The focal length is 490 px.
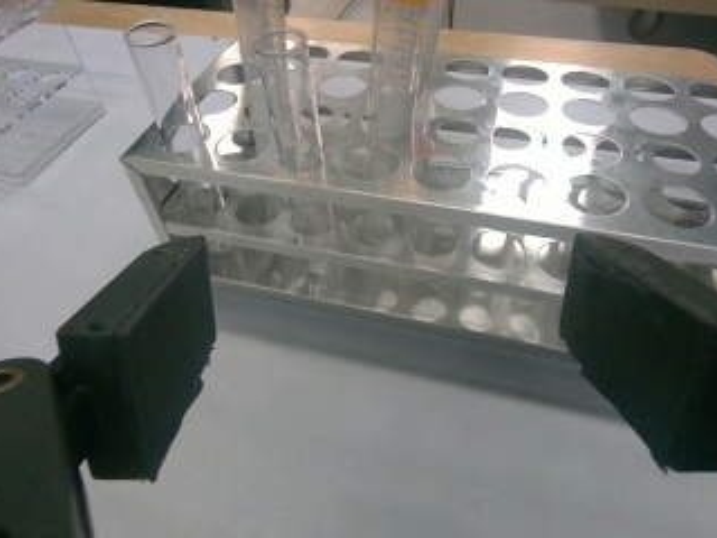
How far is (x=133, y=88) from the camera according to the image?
35.2 centimetres

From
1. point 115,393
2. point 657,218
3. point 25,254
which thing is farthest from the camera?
point 25,254

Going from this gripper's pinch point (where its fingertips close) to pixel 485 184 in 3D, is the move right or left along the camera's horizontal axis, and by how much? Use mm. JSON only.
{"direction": "right", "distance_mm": 32}

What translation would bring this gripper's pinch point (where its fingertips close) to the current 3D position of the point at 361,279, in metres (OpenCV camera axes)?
(-0.006, -0.003, 0.080)

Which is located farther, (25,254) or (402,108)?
(25,254)

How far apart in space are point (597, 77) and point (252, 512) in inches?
8.26

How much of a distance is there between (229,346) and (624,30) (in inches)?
90.09

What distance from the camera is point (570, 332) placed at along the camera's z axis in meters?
0.097

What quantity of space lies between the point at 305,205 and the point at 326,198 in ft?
0.039

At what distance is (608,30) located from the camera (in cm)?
194.6

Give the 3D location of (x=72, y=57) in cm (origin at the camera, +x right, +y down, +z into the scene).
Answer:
(-17.8, -13.2, 29.9)

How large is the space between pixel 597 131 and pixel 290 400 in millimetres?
149

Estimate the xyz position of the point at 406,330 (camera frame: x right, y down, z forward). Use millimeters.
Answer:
(20, 26, 206)

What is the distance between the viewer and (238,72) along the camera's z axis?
0.684ft

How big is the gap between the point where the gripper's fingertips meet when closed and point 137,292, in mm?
56

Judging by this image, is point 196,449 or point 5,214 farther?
point 5,214

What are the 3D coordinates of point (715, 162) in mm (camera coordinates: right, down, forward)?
(118, -35, 161)

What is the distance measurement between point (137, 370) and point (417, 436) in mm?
128

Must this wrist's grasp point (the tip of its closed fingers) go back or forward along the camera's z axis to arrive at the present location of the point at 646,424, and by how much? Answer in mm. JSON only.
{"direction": "back", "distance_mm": 33}

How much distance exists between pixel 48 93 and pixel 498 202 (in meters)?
0.280

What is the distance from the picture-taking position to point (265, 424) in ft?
0.593

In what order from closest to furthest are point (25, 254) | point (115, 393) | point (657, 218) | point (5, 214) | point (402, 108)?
point (115, 393) → point (657, 218) → point (402, 108) → point (25, 254) → point (5, 214)

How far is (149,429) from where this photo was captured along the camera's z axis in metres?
0.072

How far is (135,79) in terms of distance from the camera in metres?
0.360

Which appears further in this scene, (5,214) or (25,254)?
(5,214)

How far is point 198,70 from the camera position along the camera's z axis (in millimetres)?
365

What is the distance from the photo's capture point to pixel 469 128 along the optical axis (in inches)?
6.81
